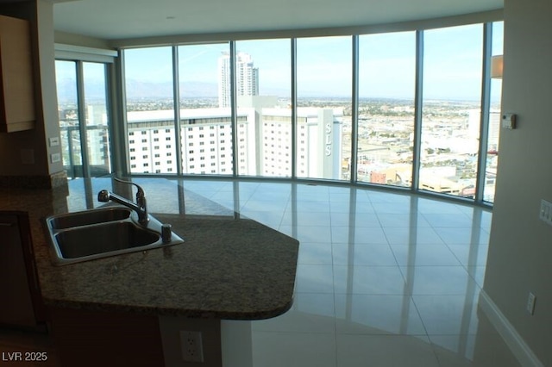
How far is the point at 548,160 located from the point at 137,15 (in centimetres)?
533

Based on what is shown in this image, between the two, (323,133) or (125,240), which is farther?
(323,133)

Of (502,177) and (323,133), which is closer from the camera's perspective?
(502,177)

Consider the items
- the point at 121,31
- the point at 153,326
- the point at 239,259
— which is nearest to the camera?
the point at 153,326

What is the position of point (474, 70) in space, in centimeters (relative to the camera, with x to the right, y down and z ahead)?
(274, -156, 634)

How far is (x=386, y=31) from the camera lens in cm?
712

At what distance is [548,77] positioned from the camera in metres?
2.50

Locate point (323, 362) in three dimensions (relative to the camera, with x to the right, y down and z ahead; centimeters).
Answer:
(28, 106, 272)

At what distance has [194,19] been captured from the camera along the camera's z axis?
255 inches

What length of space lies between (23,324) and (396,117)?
6.06 m

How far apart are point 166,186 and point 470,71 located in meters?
4.83

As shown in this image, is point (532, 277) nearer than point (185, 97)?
Yes

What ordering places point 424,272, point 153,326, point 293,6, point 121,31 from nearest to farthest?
point 153,326
point 424,272
point 293,6
point 121,31

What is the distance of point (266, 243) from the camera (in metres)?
2.15

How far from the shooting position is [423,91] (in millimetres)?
7051

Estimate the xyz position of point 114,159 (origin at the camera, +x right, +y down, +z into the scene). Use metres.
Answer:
(-3.20, -0.47, 9.08)

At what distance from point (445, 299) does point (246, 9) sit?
4189 mm

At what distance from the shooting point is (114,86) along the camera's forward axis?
882 cm

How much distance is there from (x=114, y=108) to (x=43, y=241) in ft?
23.7

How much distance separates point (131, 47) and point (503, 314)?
25.7 ft

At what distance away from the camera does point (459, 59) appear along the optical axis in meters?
6.50

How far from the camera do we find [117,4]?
536 cm

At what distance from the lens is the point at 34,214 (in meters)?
2.71
